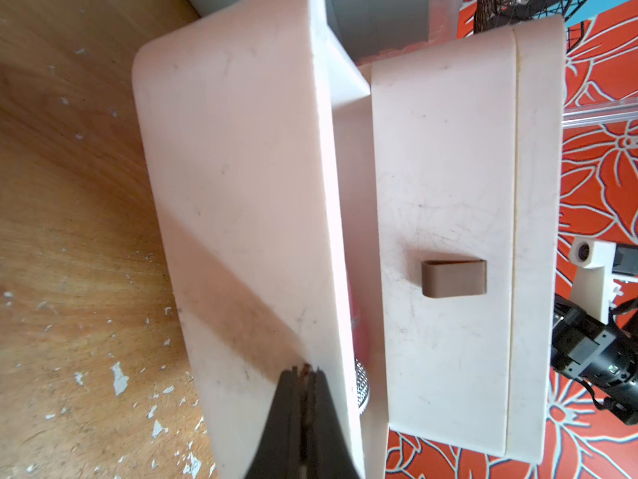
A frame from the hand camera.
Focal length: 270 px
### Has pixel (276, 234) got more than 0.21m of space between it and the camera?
Nope

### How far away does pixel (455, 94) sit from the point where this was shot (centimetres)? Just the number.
16.1

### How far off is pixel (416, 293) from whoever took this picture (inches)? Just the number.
7.6

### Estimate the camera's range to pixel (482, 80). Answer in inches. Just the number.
6.1

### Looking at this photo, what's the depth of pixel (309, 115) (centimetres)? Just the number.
7.5

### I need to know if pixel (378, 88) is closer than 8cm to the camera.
Nope

